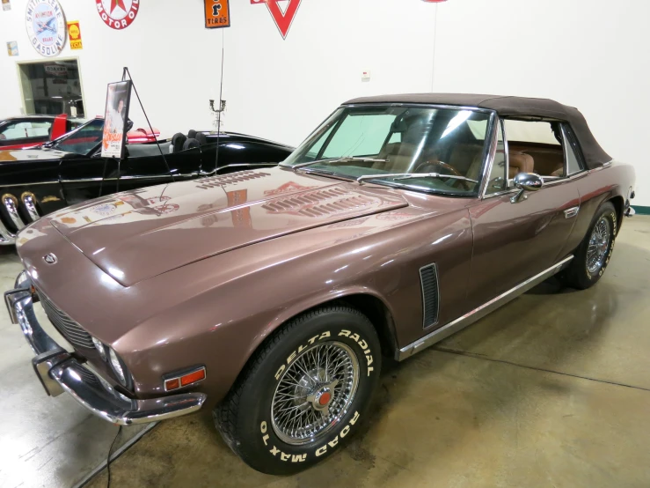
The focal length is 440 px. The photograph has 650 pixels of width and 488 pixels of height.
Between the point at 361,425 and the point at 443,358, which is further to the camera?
the point at 443,358

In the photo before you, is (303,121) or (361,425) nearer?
(361,425)

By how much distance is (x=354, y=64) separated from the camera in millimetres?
6289

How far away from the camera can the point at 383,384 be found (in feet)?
7.64

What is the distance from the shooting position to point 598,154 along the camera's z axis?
3.16 metres

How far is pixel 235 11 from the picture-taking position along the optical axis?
22.9ft

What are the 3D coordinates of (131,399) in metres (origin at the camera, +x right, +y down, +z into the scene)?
(-0.60, 0.48, 1.38)

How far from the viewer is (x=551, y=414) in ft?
6.97

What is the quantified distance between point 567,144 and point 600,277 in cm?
122

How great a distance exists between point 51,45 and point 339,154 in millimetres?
9448

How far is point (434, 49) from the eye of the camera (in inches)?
225

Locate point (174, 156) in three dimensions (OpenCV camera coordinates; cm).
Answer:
(-138, -80, 407)

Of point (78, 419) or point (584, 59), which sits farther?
point (584, 59)

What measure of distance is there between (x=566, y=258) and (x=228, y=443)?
2.49 meters

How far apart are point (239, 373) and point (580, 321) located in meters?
2.50

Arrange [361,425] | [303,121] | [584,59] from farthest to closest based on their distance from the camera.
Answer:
[303,121], [584,59], [361,425]

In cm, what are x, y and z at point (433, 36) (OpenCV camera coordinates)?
(139, -266, 569)

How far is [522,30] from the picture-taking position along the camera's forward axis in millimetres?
5258

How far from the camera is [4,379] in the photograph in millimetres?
2406

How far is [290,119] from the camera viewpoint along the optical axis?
23.1 feet

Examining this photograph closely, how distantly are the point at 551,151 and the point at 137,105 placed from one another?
741 centimetres

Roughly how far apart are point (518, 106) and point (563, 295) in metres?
1.61

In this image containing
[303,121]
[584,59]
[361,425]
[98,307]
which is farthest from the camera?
[303,121]
